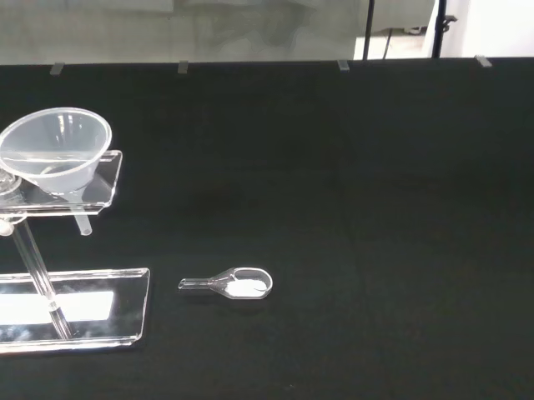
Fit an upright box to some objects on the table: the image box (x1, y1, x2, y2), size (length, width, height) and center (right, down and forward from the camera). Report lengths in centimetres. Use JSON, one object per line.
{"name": "clear glass flask", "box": [179, 268, 273, 299], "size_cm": [10.5, 3.0, 2.0], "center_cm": [-4.6, 9.5, 58.1]}

